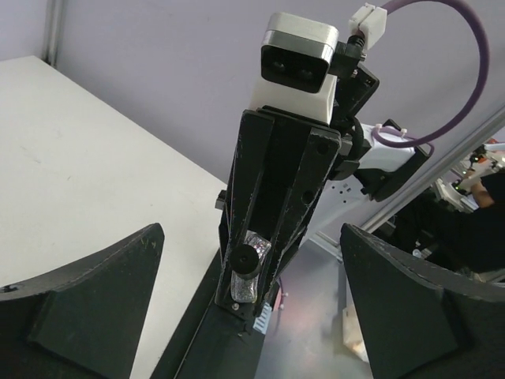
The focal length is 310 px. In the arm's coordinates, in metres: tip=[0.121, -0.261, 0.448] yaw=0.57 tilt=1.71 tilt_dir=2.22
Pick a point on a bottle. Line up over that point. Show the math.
Bottle: at (245, 269)
Where the gripper would land: (236, 247)
Offset right in the image ≈ 0.008 m
Offset up in the image ≈ -0.008 m
Image right, in the arm's axes = (cos(yaw), sin(yaw)) = (cos(0.57), sin(0.57)) = (0.842, 0.540)
Image up, in the arm's axes = (-sin(yaw), cos(yaw)) = (-0.540, 0.842)
Move = offset right · image right + offset up · image up = 0.008 · (0.842, 0.540) + (-0.008) · (-0.540, 0.842) = (0.011, -0.002) m
New position = tip + move = (0.121, -0.261) + (0.011, -0.002) = (0.132, -0.263) m
Distance to move = √(0.011² + (-0.002)²) = 0.011 m
Lined up before the move (within 0.02 m)? 0.011 < 0.02, so yes
